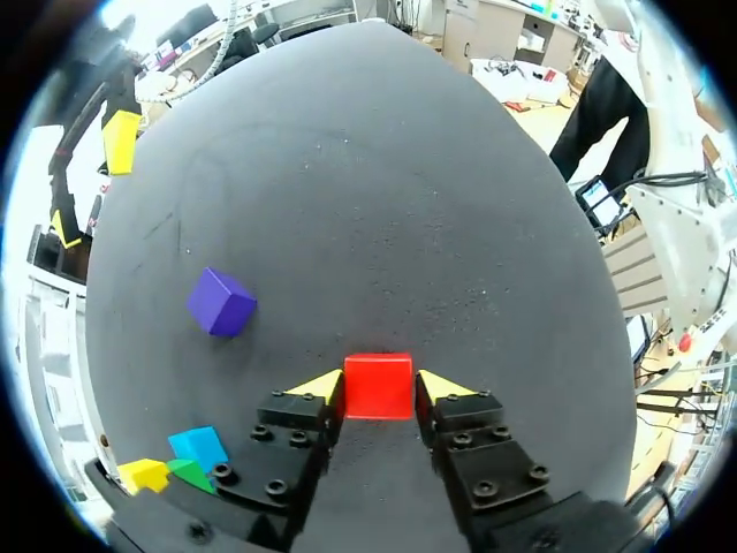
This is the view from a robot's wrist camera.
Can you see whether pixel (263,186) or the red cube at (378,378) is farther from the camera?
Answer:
pixel (263,186)
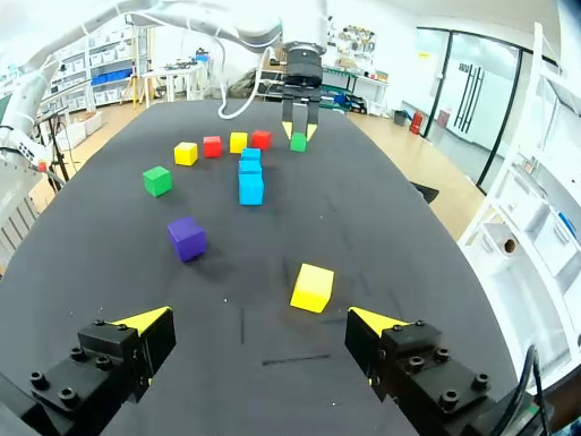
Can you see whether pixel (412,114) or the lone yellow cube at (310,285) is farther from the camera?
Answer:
pixel (412,114)
